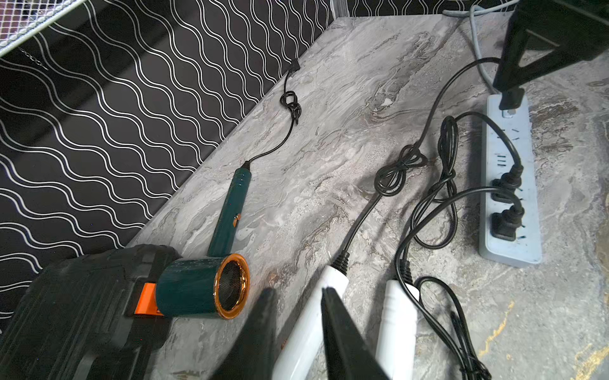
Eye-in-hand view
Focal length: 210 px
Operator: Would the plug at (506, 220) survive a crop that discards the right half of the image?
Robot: No.
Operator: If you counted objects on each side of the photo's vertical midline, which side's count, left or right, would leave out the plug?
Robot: Left.
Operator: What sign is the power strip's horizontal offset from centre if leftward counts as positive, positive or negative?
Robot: Negative.
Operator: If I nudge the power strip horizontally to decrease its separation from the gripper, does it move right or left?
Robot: Left.
